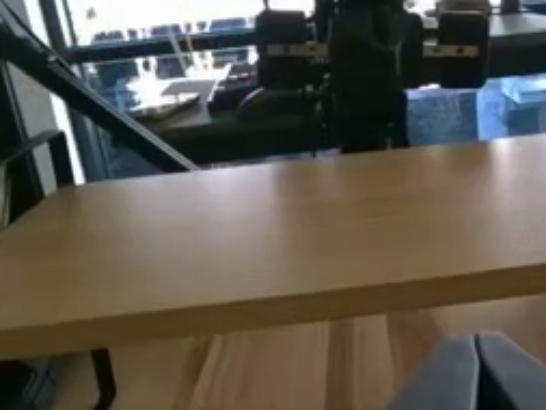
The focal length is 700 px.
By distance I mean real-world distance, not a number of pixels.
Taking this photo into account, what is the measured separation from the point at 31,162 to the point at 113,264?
1.698ft

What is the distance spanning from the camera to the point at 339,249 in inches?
11.30

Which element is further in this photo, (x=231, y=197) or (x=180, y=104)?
(x=180, y=104)

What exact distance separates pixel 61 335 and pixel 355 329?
0.292 m

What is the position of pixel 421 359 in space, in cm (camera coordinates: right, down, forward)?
(10.0, 10.4, 45.9)

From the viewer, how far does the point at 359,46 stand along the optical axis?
56.6 cm

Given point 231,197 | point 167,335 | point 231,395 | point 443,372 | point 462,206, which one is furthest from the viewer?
point 231,395

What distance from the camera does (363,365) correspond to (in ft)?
1.521

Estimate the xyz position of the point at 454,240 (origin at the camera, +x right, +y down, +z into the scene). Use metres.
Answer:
(0.073, 0.014, 0.274)

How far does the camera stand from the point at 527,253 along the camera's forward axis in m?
0.253

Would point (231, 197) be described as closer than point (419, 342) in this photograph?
Yes

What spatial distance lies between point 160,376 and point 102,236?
0.185m

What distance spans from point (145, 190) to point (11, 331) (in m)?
0.165

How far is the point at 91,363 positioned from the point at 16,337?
0.278m

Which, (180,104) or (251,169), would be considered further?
(180,104)

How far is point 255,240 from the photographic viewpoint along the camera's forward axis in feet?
1.016

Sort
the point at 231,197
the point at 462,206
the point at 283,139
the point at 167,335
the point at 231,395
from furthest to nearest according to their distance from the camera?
1. the point at 283,139
2. the point at 231,395
3. the point at 231,197
4. the point at 462,206
5. the point at 167,335

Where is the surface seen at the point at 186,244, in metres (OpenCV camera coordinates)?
(-0.036, 0.018, 0.319)

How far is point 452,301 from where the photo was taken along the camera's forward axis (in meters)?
0.246

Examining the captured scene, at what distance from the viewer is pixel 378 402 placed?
418mm

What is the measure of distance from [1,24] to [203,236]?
0.510 meters

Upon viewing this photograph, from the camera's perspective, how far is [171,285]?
0.274m

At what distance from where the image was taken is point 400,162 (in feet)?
1.347
